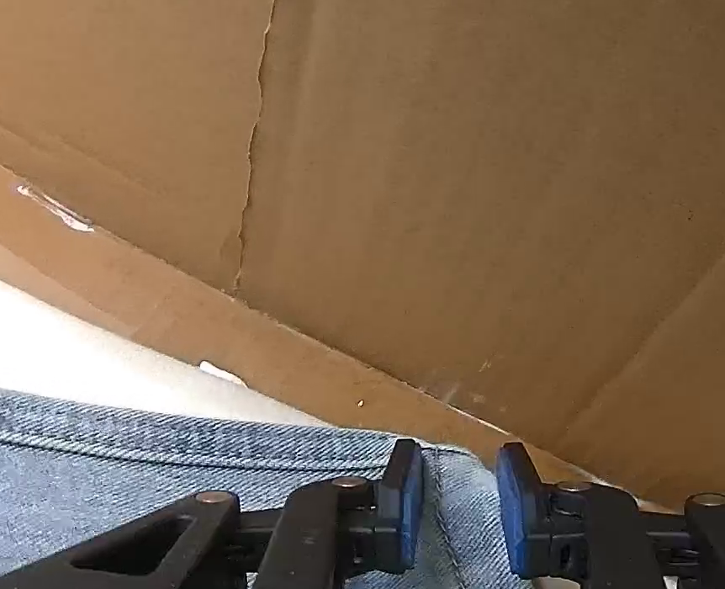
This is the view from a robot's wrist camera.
Tell me the distance between the surface at <445, 116> and the surface at <619, 247>. Use m.
Measured point to point, the surface at <445, 116> and the surface at <619, 247> are 0.050 meters apart.
Of the two, the surface at <445, 116> and the surface at <83, 341>, which is closest to the camera?
Of the surface at <445, 116> and the surface at <83, 341>, nearest the camera position is the surface at <445, 116>.
Estimate the camera's range to the surface at <619, 247>. Use m.
From where the picture was taken, the surface at <619, 247> is about 0.135 meters away.
What distance separates the surface at <188, 85> from the camera, in m?
Measured from the camera, the surface at <188, 85> is 0.153 meters away.
Please report the distance between the lens and the surface at <569, 55>. Use m.
From where the picture was taken, the surface at <569, 55> is about 0.113 meters away.
Between the surface at <368, 95> and the surface at <442, 336>, what's closest to the camera?
Comparing the surface at <368, 95> and the surface at <442, 336>, the smaller distance from the camera belongs to the surface at <368, 95>.
Judging from the image, how far is the surface at <368, 95> from the surface at <569, 55>, in m?
In the real scene, the surface at <368, 95> and the surface at <569, 55> are separated by 0.044 meters, point to point.
